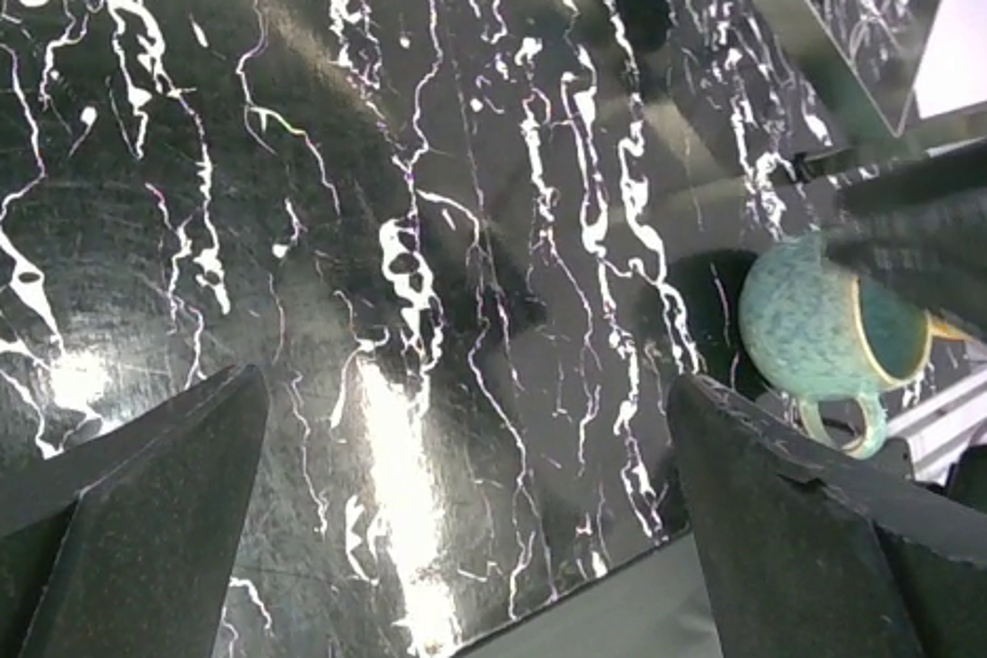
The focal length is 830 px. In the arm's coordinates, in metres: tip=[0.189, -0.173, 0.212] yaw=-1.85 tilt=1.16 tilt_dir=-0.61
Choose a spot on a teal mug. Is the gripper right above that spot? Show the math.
Teal mug: at (827, 336)
Where the gripper would land: (148, 408)
Error right in the picture ≈ 0.355 m
Error up in the picture ≈ 0.050 m
Picture right, in the arm's axes = (cos(yaw), sin(yaw)) = (cos(-1.85), sin(-1.85)) = (-0.276, -0.961)
Picture up, in the arm's axes = (-sin(yaw), cos(yaw)) = (0.961, -0.276)
Move = error right × picture right + error up × picture up = 0.355 × (-0.276, -0.961) + 0.050 × (0.961, -0.276) = (-0.050, -0.355) m
New position = tip + move = (0.189, -0.173) + (-0.050, -0.355) = (0.139, -0.528) m
Length of the move = √((-0.050)² + (-0.355)²) = 0.359 m
Lined up (within 0.02 m)? 0.359 ≥ 0.02, so no
